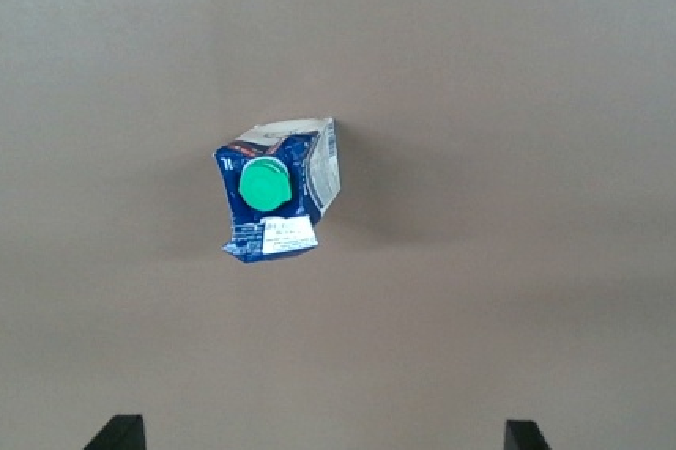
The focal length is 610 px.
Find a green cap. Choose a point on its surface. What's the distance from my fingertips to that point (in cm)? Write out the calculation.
Where the fingertips would meet: at (330, 434), depth ≈ 16.4 cm
Green cap: at (263, 188), depth ≈ 39.0 cm
Forward = object depth - fingertip depth = 39.0 - 16.4 = 22.6 cm
Right of the fingertips ≈ -5.8 cm
Down from the fingertips ≈ -7.6 cm
Straight-line distance = √(forward² + right² + down²) = √(22.6² + (-5.8)² + (-7.6)²) = 24.5 cm
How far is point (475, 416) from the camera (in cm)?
64.9
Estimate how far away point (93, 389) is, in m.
0.642
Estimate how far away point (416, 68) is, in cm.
56.5
